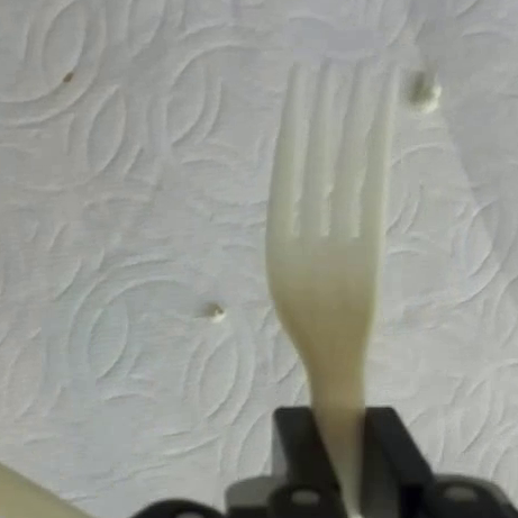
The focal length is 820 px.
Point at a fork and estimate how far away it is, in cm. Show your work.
Location: (323, 209)
Opposite edges: (269, 283), (375, 292)
Size in pixels = sqrt((375 - 269)^2 + (292 - 283)^2) = 106 px
Physical size ≈ 2.2 cm
Distance from the camera = focal length * physical size / size in pixels = 820 * 2.2 / 106 = 17.0 cm
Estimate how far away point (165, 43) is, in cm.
24.0
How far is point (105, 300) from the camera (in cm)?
24.2
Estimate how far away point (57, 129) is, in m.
0.234
